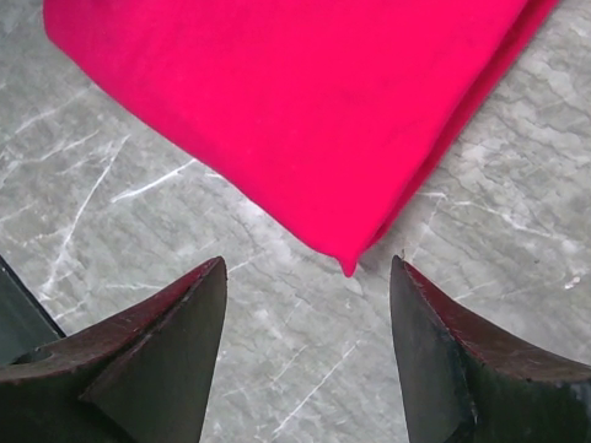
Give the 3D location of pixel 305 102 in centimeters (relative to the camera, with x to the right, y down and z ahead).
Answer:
(0.6, -6.8, 27.3)

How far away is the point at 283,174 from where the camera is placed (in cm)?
28.2

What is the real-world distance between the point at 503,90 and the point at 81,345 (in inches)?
9.66

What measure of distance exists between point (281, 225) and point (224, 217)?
0.05 meters

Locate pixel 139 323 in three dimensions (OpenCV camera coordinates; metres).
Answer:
(-0.030, 0.020, 0.096)

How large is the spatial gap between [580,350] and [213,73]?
0.26 meters

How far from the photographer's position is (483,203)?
0.867 feet

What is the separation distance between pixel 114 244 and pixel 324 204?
0.538ft

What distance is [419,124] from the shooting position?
25.4cm

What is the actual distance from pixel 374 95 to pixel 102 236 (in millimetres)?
216

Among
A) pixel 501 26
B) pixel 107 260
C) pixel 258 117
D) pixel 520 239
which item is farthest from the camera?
pixel 107 260

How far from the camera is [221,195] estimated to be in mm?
317

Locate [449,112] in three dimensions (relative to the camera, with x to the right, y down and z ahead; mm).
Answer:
(81, -58, 249)

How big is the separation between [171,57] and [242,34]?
0.160 ft

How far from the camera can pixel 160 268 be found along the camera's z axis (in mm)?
337

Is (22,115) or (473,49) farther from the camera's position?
(22,115)

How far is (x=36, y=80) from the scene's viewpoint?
1.174 ft

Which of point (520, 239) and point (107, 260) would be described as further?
point (107, 260)

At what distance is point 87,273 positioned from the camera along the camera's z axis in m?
0.36

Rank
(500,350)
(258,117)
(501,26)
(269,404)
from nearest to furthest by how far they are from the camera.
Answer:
(500,350), (501,26), (258,117), (269,404)

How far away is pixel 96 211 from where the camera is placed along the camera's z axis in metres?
0.35

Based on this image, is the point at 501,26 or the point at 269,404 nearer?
the point at 501,26

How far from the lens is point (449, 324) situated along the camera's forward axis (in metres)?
0.09
